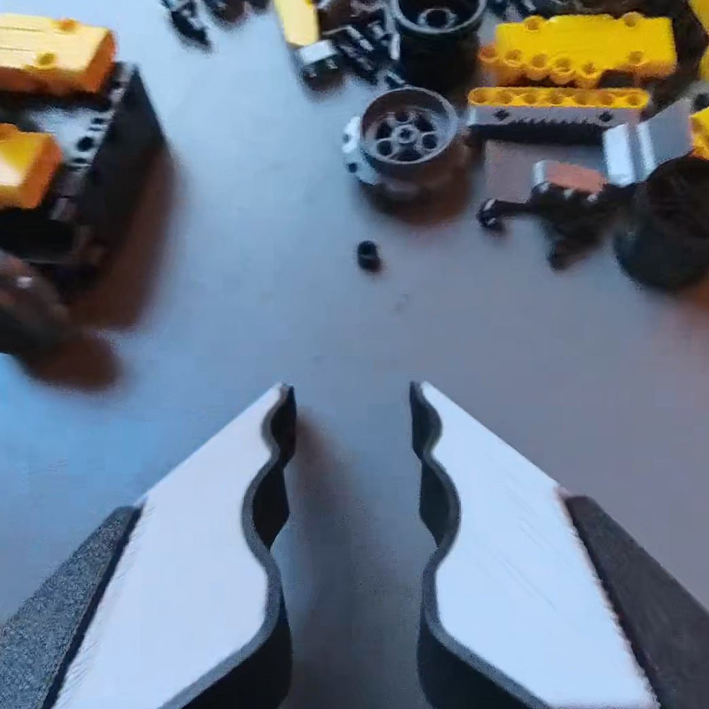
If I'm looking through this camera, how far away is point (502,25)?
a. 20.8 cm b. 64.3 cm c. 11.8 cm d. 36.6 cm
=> a
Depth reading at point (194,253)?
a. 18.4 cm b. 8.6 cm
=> a
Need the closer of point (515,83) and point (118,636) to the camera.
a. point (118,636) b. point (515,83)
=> a
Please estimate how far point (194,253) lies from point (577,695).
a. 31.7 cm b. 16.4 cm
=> b
